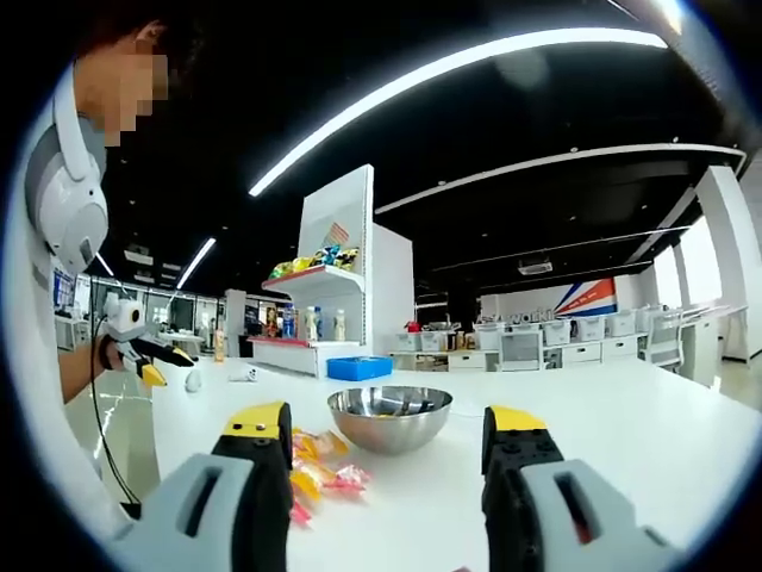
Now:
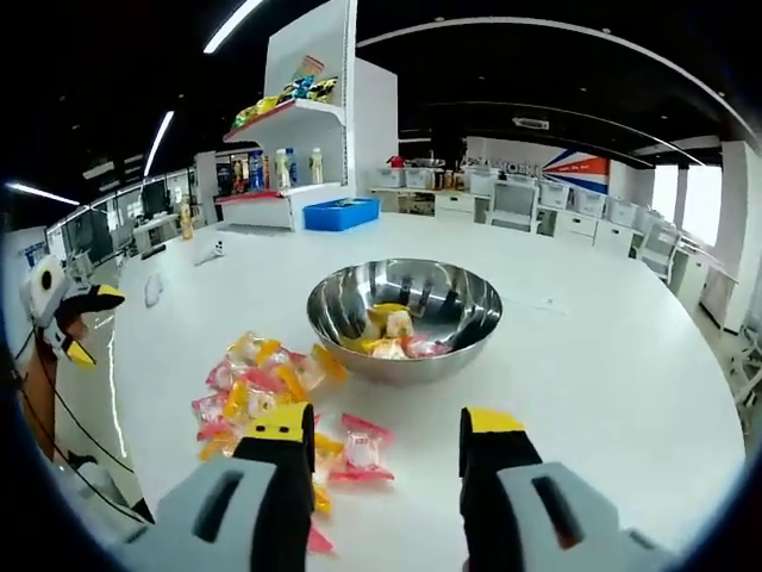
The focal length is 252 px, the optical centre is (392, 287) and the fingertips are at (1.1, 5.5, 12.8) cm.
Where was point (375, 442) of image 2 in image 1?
[359, 471]
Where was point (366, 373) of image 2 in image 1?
[365, 444]
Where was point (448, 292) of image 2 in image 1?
[422, 401]
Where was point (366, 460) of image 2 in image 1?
[349, 477]
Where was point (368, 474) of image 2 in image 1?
[350, 486]
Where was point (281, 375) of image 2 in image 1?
[300, 442]
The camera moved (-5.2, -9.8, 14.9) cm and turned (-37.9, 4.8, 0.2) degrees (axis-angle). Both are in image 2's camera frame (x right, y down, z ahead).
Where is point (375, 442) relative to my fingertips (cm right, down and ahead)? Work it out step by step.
Same point in image 1: (359, 471)
Lens distortion: too large to triangulate
Depth ≈ 17.6 cm
Right of the camera ≈ -1.4 cm
Down from the camera ≈ 12.6 cm
Offset = (right, down, depth) − fingertips = (-1.4, 12.6, 17.6) − (1.1, 5.5, 12.8) = (-2.5, 7.1, 4.8) cm
Is that point where the fingertips would close? no
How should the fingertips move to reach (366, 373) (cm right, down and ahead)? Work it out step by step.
Same point in image 1: (365, 444)
Lens distortion: too large to triangulate
Depth ≈ 20.2 cm
Right of the camera ≈ -2.2 cm
Down from the camera ≈ 7.3 cm
Offset = (right, down, depth) − fingertips = (-2.2, 7.3, 20.2) − (1.1, 5.5, 12.8) = (-3.3, 1.8, 7.4) cm
Is that point where the fingertips would close? no
